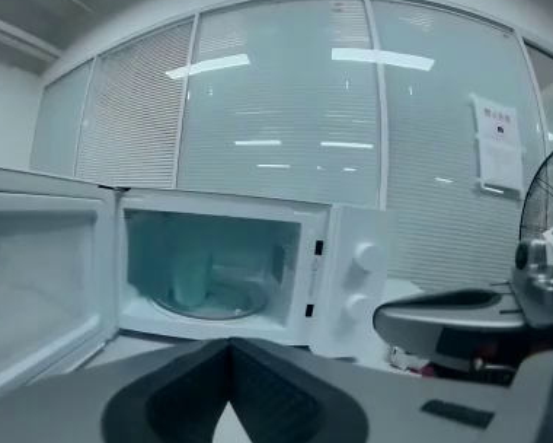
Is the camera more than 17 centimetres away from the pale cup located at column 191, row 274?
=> Yes
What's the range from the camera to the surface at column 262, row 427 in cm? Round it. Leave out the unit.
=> 7
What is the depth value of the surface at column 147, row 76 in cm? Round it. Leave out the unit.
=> 121
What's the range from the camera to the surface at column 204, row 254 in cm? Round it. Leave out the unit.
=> 35
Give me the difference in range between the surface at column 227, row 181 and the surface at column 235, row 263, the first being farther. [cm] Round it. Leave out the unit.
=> 55
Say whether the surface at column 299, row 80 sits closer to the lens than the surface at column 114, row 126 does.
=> Yes
